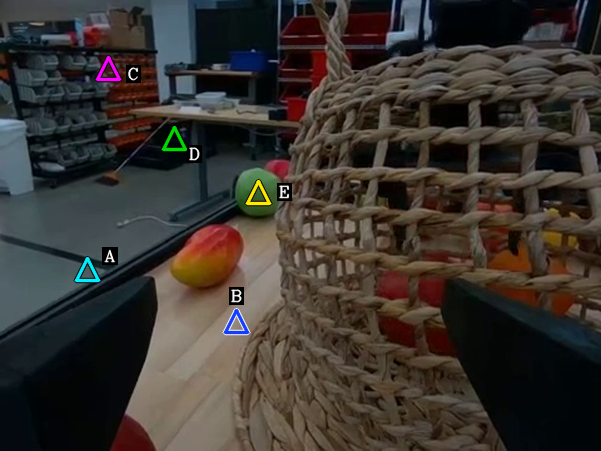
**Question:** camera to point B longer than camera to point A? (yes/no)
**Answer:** no

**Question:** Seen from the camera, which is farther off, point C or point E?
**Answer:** point C

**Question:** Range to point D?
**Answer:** 3.93 m

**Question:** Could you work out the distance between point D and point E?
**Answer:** 3.59 m

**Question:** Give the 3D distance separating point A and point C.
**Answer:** 2.32 m

